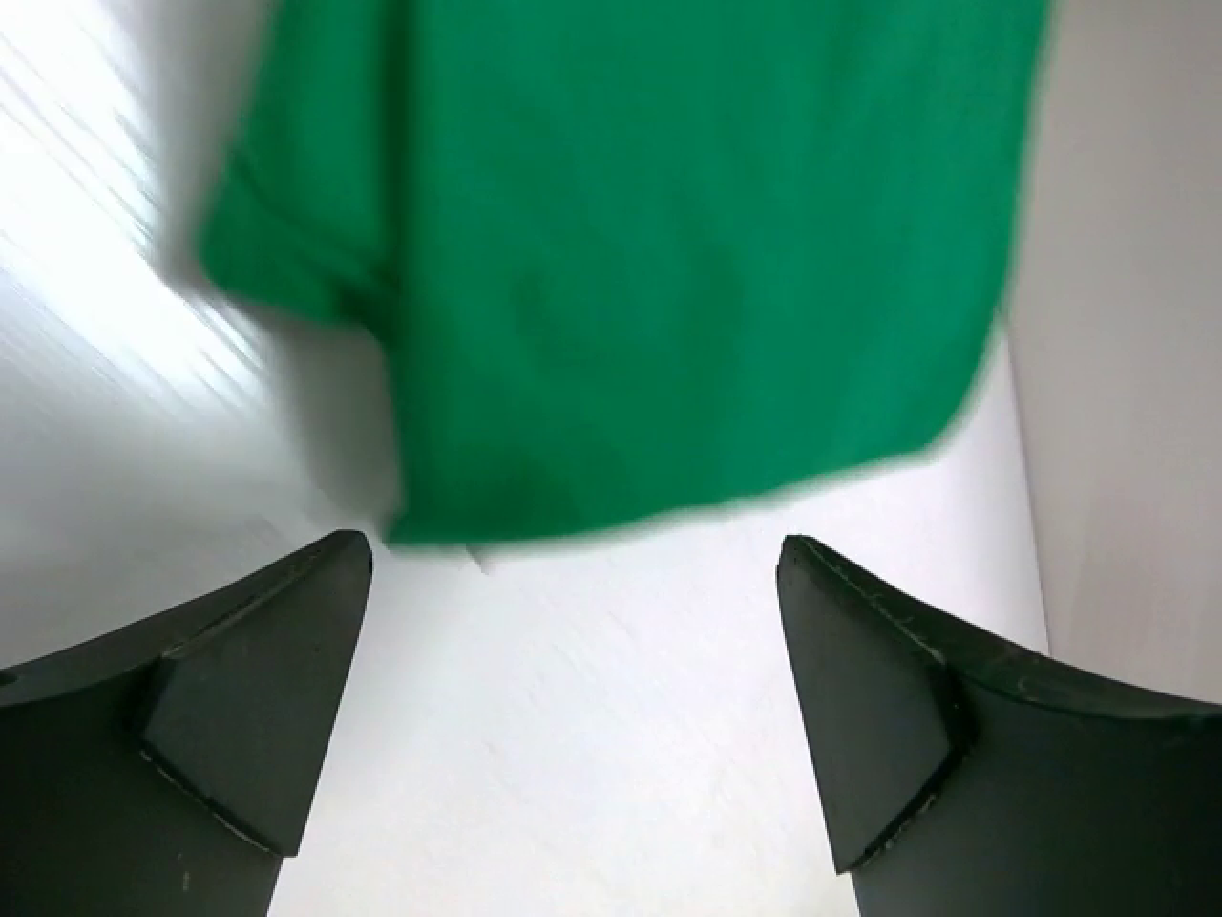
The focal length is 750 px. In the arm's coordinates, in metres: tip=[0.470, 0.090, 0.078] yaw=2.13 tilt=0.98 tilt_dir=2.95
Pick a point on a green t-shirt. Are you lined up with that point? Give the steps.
Green t-shirt: at (669, 253)
Where the gripper would land if lowered straight down: (457, 510)
Gap right in the picture ≈ 0.063 m
Gap up in the picture ≈ 0.060 m
Picture right, in the arm's axes = (cos(yaw), sin(yaw)) = (cos(2.13), sin(2.13)) = (-0.531, 0.848)
Picture up, in the arm's axes = (-sin(yaw), cos(yaw)) = (-0.848, -0.531)
Move = gap right * picture right + gap up * picture up = 0.063 * (-0.531, 0.848) + 0.060 * (-0.848, -0.531) = (-0.084, 0.022) m
Goal = tip + move = (0.470, 0.090) + (-0.084, 0.022) = (0.386, 0.112) m
Length of the move = sqrt((-0.084)^2 + 0.022^2) = 0.087 m
Lined up (within 0.02 m)? 0.087 >= 0.02, so no
